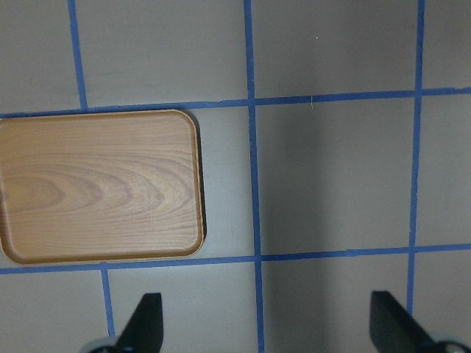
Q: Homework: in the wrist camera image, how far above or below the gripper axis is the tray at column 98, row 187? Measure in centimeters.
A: 0.6 cm up in the wrist view.
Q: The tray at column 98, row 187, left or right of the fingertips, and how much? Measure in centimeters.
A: 22.2 cm to the left to line up with the tray at column 98, row 187.
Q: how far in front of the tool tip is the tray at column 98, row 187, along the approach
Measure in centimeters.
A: The tray at column 98, row 187 is 35.6 cm ahead.
